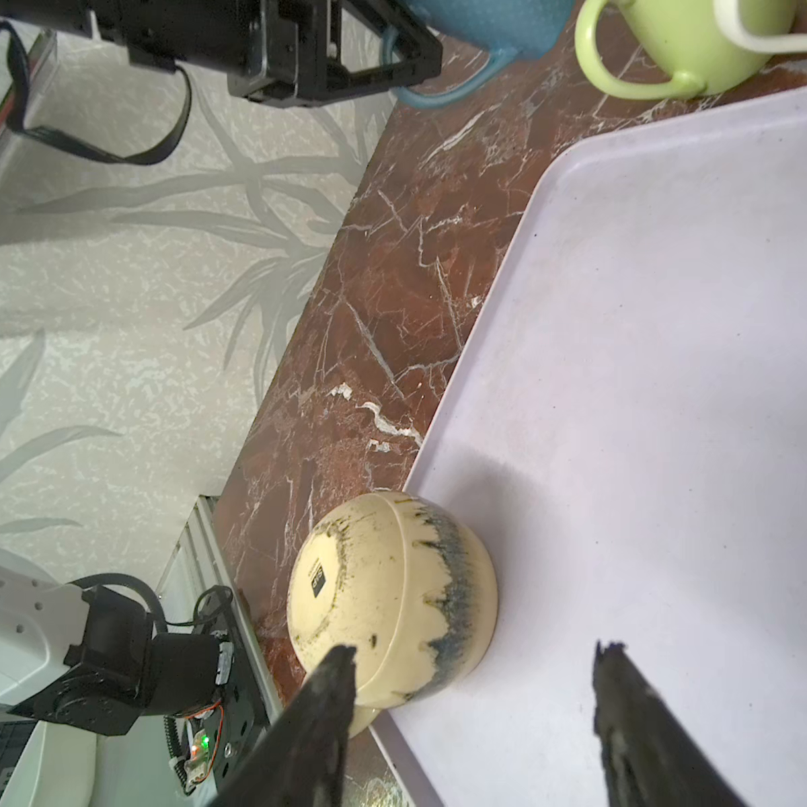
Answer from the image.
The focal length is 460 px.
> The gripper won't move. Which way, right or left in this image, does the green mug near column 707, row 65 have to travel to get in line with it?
left
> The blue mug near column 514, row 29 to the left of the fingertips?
no
